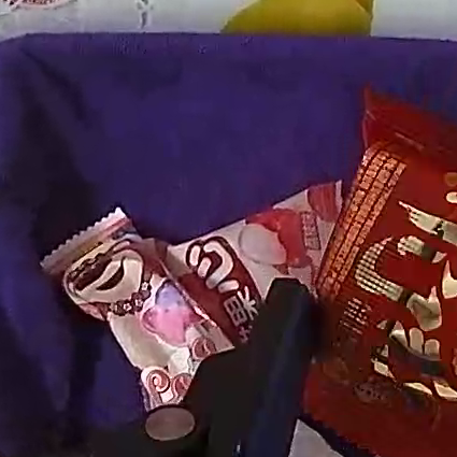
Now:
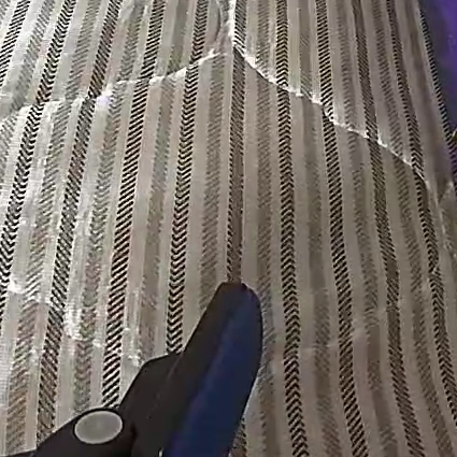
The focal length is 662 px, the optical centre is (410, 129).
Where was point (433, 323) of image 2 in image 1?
out of view
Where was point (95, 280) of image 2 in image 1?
out of view
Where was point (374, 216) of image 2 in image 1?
out of view
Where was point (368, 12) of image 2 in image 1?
out of view
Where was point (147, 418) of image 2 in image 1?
on the gripper
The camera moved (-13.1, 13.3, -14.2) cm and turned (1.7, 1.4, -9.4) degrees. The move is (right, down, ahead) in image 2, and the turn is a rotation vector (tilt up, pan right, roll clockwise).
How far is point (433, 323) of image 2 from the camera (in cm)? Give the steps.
In image 1: out of view, so can't triangulate
Estimated depth ≈ 19.3 cm
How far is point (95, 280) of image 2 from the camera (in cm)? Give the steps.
In image 1: out of view, so can't triangulate
Estimated depth ≈ 15.4 cm
